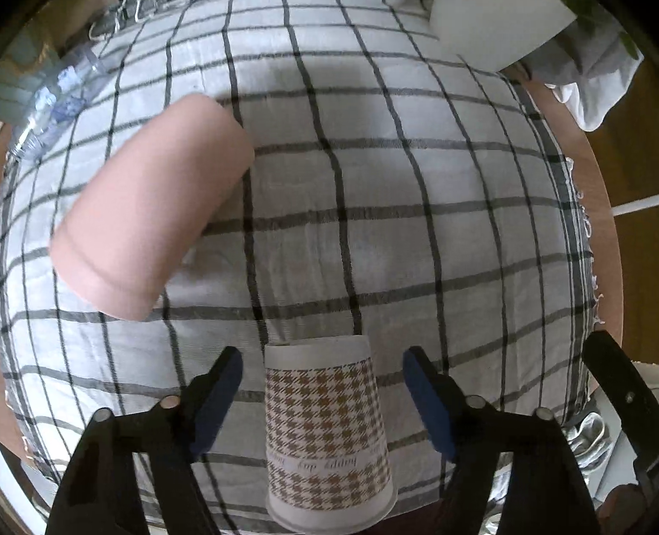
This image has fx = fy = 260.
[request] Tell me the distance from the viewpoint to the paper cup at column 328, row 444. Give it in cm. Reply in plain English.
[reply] From where the picture was taken, the paper cup at column 328, row 444 is about 8.8 centimeters away.
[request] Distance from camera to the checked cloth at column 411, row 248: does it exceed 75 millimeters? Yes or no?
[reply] yes
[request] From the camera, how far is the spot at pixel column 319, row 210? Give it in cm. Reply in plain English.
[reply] The range from the camera to the spot at pixel column 319, row 210 is 15.6 centimeters.
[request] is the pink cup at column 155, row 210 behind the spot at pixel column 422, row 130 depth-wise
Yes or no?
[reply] no
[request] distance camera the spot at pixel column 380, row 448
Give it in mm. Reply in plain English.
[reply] Relative to the camera, the spot at pixel column 380, row 448 sits at a depth of 97 millimeters.
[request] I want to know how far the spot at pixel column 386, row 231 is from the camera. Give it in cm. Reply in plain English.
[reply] The range from the camera to the spot at pixel column 386, row 231 is 16.0 centimeters.
